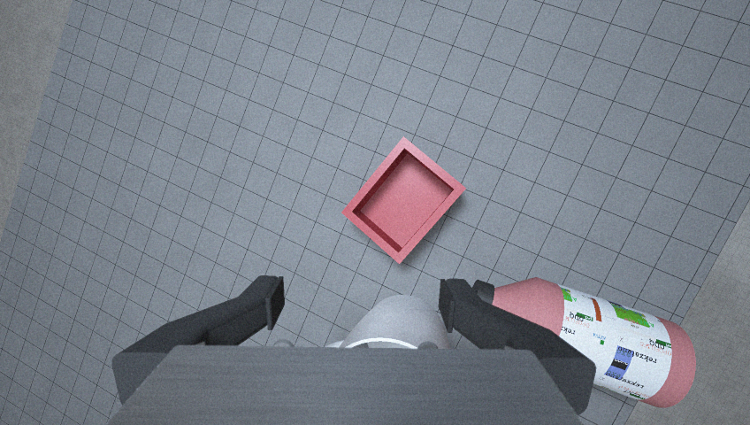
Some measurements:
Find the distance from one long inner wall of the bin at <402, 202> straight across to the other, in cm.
5.4 cm
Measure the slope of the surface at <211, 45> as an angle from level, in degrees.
0 deg
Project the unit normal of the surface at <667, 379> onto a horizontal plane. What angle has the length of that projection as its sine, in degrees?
4 deg
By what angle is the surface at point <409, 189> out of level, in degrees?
0 deg
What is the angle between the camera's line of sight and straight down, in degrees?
11 deg
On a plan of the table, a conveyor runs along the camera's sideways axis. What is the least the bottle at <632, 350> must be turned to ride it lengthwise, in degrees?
17 deg
